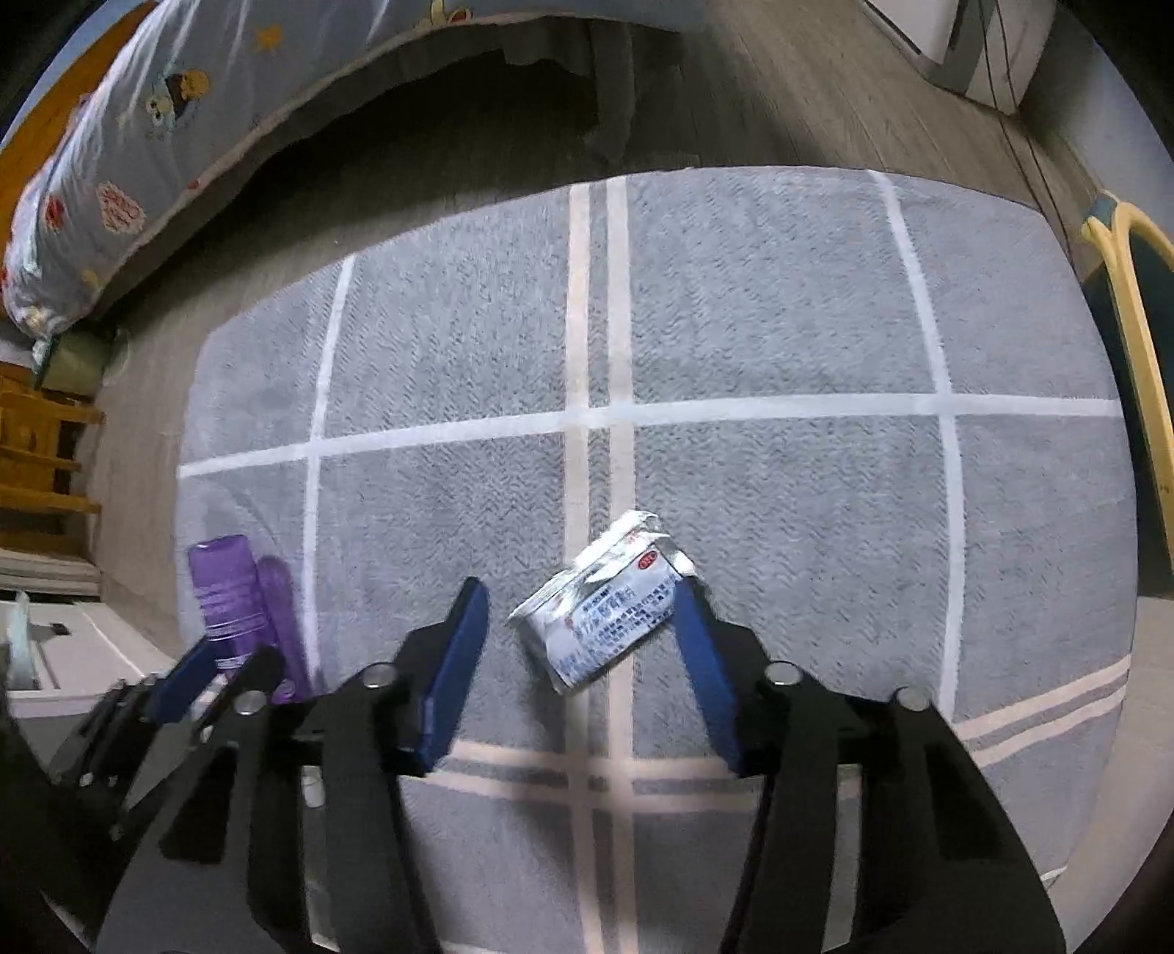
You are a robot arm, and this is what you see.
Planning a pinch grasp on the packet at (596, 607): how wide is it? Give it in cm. Around 3.2 cm across.
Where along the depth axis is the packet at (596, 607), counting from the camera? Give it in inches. I'd say 5.2 in.
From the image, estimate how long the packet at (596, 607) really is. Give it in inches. Around 2.2 in, longest side.
